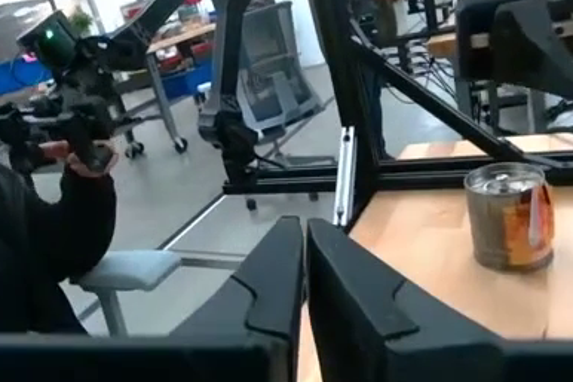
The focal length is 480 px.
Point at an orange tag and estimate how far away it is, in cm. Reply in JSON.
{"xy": [529, 216], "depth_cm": 46.1}
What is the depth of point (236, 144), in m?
0.876
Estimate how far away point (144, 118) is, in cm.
475.3
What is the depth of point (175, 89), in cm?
454.8
